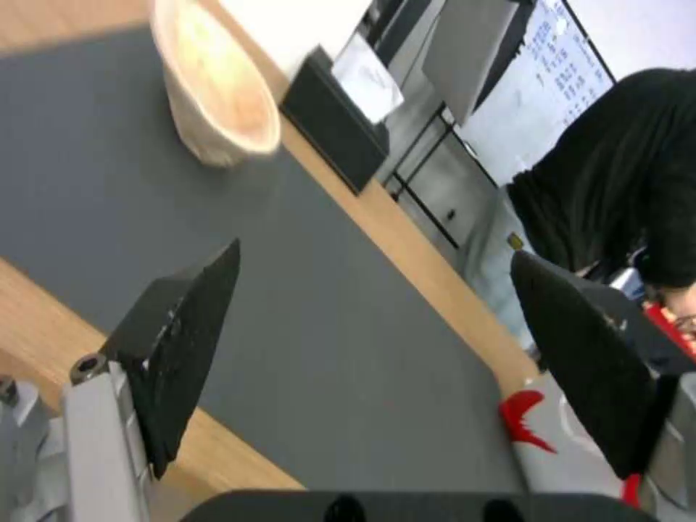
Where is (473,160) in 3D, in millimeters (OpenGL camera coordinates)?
(1071, 647, -2979)

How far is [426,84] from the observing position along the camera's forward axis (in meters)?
2.89

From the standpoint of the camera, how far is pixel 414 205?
10.460 ft

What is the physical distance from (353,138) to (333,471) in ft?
1.52

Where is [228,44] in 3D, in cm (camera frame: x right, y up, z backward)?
(-15.7, 21.9, -47.0)

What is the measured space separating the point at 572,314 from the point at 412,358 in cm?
43.2

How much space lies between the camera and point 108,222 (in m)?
0.29

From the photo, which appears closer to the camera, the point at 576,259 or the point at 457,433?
the point at 457,433

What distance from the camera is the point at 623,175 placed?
0.99 metres

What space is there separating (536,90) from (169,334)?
306.7cm

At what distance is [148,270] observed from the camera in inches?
11.50

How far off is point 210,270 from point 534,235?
50.08 inches

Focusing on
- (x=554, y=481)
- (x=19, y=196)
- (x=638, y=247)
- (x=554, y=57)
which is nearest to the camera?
(x=19, y=196)

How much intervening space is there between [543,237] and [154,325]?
128.4cm

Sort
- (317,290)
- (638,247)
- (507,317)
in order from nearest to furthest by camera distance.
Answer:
(317,290) < (638,247) < (507,317)

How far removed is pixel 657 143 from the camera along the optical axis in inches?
36.97

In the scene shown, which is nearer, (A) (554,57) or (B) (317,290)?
(B) (317,290)

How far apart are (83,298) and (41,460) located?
21.4 centimetres

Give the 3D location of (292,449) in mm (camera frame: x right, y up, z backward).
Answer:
(-46, -119, -300)

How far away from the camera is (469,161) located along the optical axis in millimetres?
2988

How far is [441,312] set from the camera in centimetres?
69.5

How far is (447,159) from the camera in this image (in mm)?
3010

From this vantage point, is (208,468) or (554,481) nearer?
(208,468)
